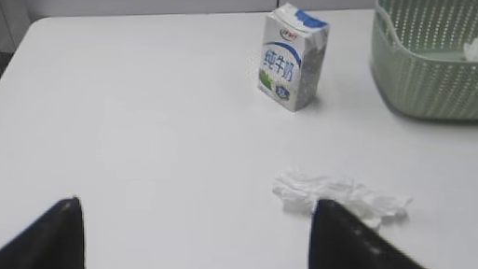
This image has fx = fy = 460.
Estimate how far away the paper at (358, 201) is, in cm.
42.6
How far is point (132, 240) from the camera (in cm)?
42.2
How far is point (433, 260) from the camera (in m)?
0.397
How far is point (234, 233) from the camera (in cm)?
42.3
